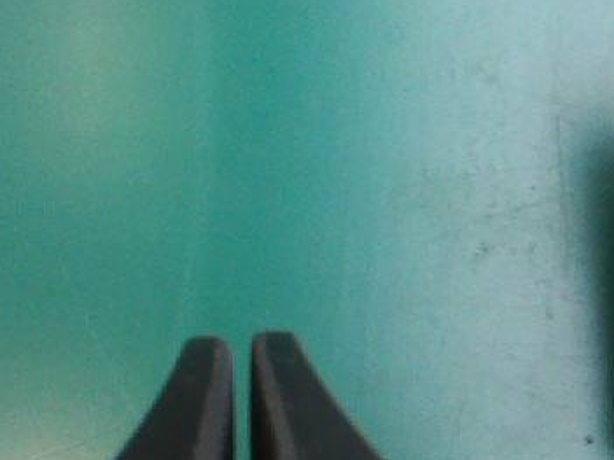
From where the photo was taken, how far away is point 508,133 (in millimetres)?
371

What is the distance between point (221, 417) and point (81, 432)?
239 millimetres

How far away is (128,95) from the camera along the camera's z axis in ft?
1.152

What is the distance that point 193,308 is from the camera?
33.3 cm

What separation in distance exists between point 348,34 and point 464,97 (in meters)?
0.056

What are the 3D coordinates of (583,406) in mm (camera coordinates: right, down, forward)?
(104, 67, 347)

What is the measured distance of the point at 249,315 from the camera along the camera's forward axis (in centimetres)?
33.5

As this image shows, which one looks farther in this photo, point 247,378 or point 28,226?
point 28,226

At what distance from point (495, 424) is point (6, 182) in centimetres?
21.1

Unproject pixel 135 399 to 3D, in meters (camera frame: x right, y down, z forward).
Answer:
(-0.063, 0.063, 0.320)

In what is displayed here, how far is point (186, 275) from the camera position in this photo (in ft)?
1.101

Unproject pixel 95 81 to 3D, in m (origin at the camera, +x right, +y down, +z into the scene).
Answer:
(-0.088, -0.062, 0.351)

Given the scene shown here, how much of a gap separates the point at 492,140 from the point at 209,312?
0.139 m

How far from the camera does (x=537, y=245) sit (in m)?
0.360

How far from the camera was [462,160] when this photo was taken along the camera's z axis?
36.7 cm

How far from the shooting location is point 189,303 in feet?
1.094

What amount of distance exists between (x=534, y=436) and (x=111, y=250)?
0.576 ft

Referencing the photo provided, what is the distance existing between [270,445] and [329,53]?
29.4 cm

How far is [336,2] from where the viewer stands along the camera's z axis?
373 mm

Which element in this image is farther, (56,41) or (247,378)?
(56,41)
